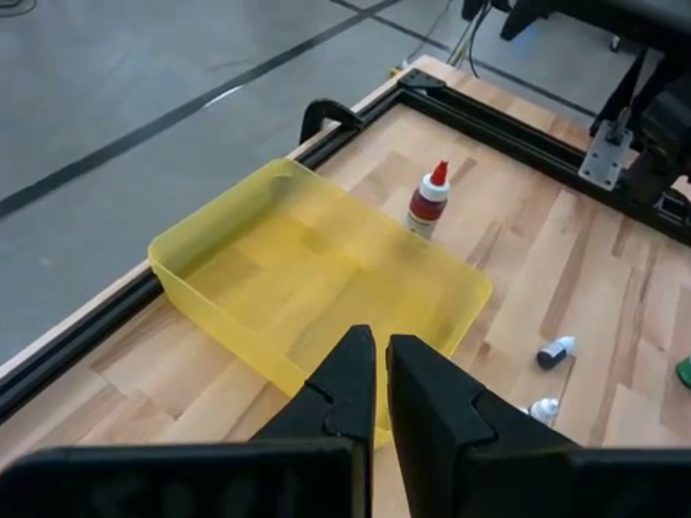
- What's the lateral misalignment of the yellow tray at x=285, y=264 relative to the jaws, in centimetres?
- 7.0 centimetres left.
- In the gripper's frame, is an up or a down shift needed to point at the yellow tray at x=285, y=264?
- Down.
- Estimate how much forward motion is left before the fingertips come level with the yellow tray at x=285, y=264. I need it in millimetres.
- Approx. 363 millimetres.
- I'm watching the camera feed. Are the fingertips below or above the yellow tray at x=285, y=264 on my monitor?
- Below.
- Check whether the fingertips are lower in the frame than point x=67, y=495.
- No.
